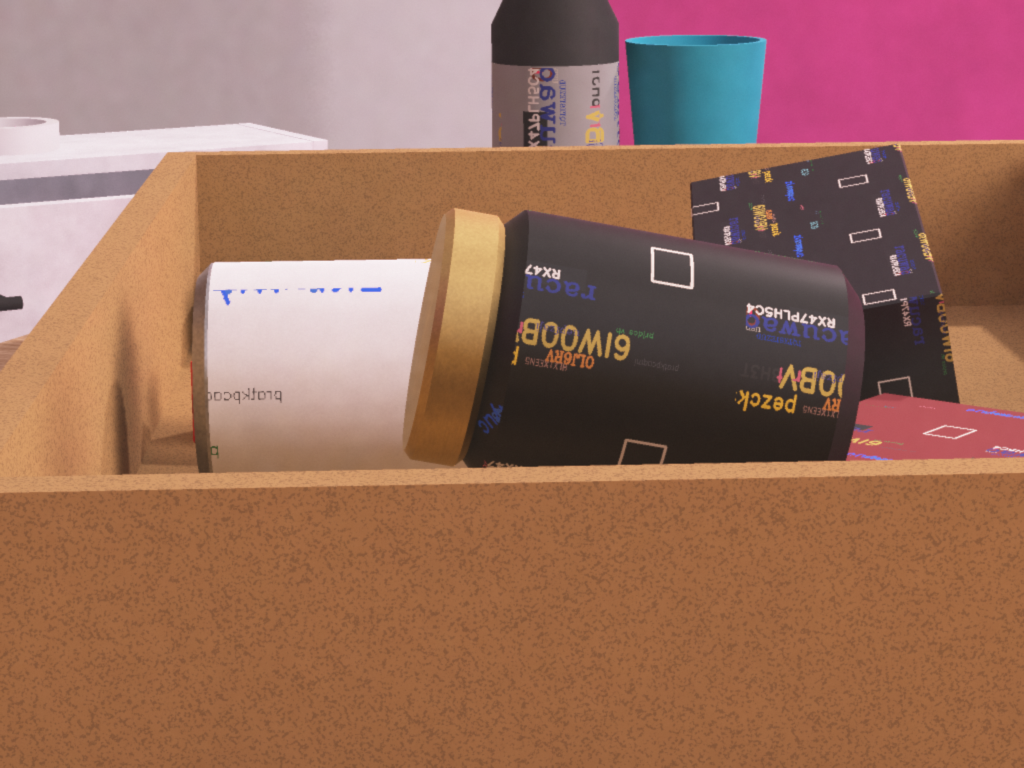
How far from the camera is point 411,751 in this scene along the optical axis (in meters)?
0.543

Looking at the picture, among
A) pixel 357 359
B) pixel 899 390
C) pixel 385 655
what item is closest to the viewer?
pixel 385 655

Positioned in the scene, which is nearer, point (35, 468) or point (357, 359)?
point (35, 468)

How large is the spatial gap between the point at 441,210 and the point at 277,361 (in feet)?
1.141

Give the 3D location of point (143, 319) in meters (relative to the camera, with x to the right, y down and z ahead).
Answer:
(-0.126, -0.022, 0.872)

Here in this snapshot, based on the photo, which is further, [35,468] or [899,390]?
[899,390]

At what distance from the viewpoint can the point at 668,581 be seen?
21.18 inches

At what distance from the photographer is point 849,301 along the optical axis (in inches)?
24.80

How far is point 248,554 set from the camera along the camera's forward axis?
0.533 metres

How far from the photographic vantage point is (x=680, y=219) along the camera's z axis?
1.116 meters

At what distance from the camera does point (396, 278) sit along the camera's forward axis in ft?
2.588

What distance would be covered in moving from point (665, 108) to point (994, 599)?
671mm

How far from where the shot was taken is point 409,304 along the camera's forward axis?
0.780 metres

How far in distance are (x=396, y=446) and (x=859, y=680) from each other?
0.865 ft

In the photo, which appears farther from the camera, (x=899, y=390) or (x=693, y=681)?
(x=899, y=390)

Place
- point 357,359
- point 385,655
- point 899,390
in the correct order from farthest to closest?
point 899,390 → point 357,359 → point 385,655

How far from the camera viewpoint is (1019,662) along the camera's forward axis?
545 millimetres

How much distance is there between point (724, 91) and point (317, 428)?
464 millimetres

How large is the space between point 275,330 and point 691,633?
268 millimetres

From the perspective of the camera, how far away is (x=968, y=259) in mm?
1125

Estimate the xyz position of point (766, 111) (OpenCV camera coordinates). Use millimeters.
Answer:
(153, -164, 1529)

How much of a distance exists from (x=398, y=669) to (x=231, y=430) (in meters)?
0.247

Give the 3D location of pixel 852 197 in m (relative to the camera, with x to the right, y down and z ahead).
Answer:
(0.124, -0.068, 0.925)
